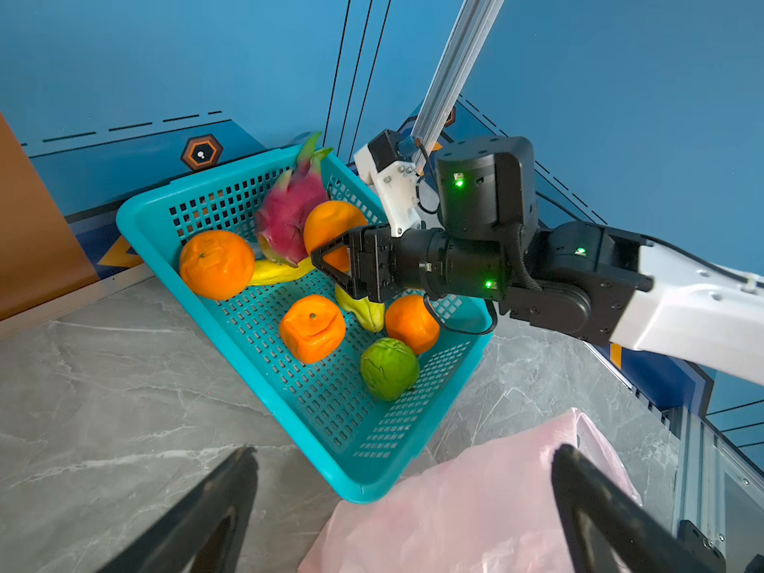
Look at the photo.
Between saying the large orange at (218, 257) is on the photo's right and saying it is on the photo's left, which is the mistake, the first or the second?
the first
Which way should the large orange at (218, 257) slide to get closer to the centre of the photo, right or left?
right
